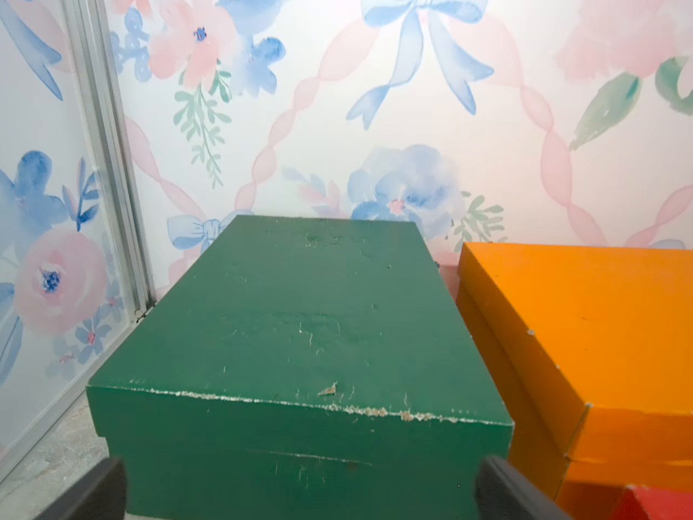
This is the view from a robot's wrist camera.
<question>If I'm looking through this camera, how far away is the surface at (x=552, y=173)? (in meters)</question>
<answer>0.491 meters</answer>
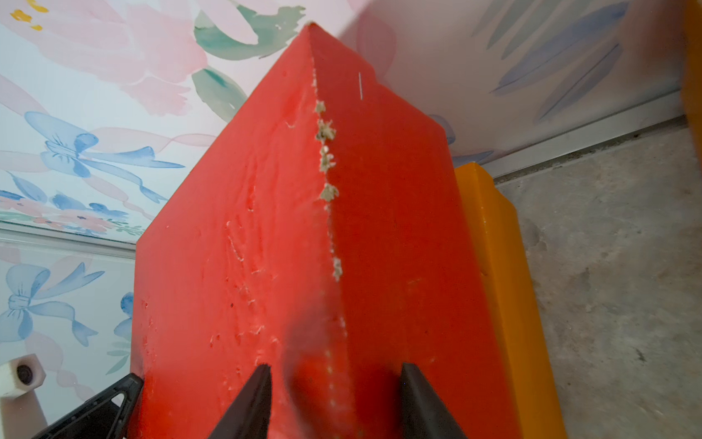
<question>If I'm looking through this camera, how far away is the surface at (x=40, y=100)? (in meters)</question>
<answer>0.259 meters</answer>
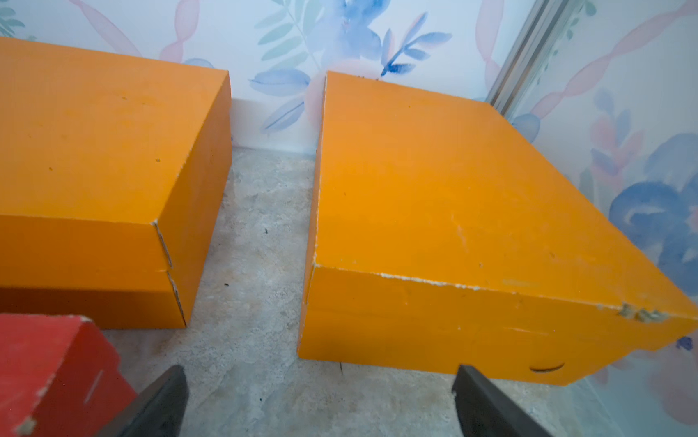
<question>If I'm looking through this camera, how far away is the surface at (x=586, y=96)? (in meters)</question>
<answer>0.347 meters</answer>
